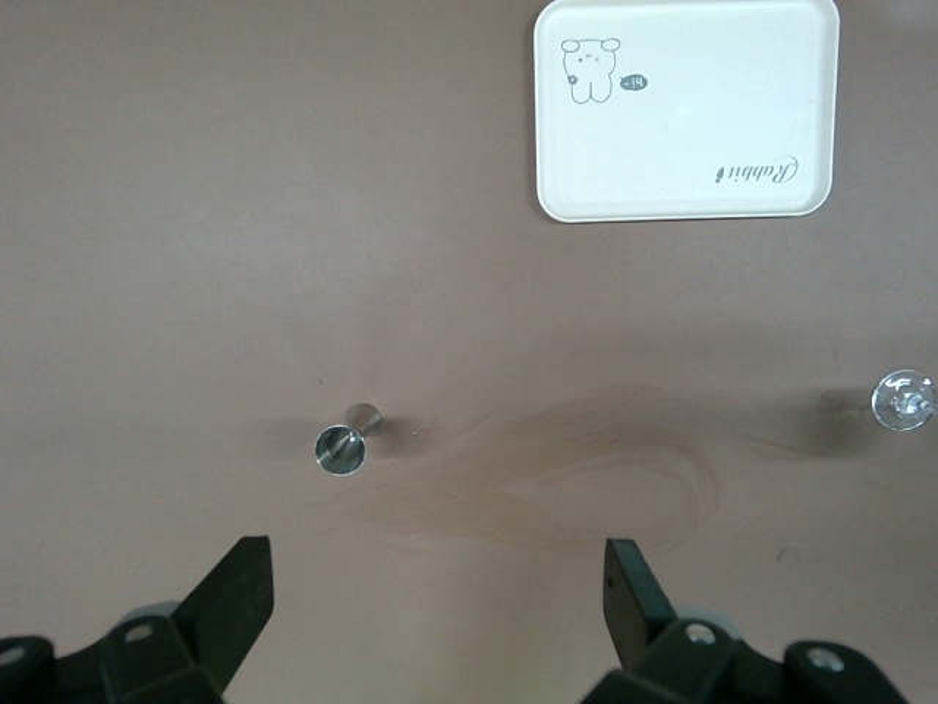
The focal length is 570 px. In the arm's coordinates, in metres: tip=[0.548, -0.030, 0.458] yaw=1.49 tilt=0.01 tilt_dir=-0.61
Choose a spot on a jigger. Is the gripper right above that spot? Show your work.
Jigger: pixel (340, 446)
Spot straight below the gripper: (466, 375)
Offset right in the picture ≈ -0.117 m
Offset up in the picture ≈ -0.053 m
Picture right, in the arm's axes = (cos(yaw), sin(yaw)) = (cos(1.49), sin(1.49)) = (0.081, 0.997)
Picture up, in the arm's axes = (-sin(yaw), cos(yaw)) = (-0.997, 0.081)
Move = offset right * picture right + offset up * picture up = -0.117 * (0.081, 0.997) + (-0.053) * (-0.997, 0.081) = (0.043, -0.121) m
Goal = tip + move = (0.548, -0.030) + (0.043, -0.121) = (0.591, -0.151) m
Length of the move = sqrt(0.043^2 + (-0.121)^2) = 0.128 m
Lined up (within 0.02 m)? 0.128 >= 0.02, so no
